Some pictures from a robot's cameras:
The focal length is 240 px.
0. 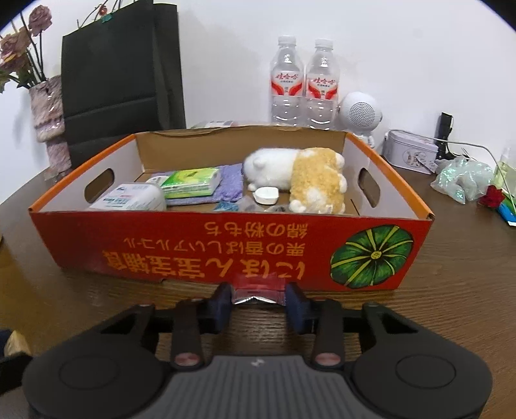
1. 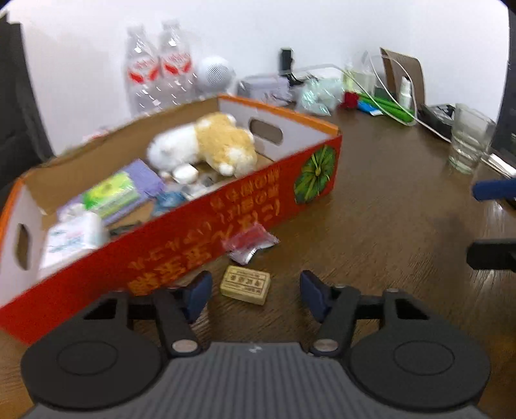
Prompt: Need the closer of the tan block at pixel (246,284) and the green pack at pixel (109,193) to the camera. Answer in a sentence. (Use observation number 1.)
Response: Of the tan block at pixel (246,284) and the green pack at pixel (109,193), the camera is closer to the tan block.

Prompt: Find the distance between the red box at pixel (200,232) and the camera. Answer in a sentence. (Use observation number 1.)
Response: The red box at pixel (200,232) is at a depth of 155 mm.

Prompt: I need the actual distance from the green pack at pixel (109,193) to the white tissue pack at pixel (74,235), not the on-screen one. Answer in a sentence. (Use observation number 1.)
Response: The distance separating the green pack at pixel (109,193) and the white tissue pack at pixel (74,235) is roughly 83 mm.

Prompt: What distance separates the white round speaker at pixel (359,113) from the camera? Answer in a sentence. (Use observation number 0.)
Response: Looking through the camera, the white round speaker at pixel (359,113) is about 356 mm away.

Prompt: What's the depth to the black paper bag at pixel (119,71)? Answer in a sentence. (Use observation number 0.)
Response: The depth of the black paper bag at pixel (119,71) is 297 mm.

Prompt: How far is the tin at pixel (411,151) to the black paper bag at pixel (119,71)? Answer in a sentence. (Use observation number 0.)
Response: Taking depth into account, the tin at pixel (411,151) and the black paper bag at pixel (119,71) are 562 mm apart.

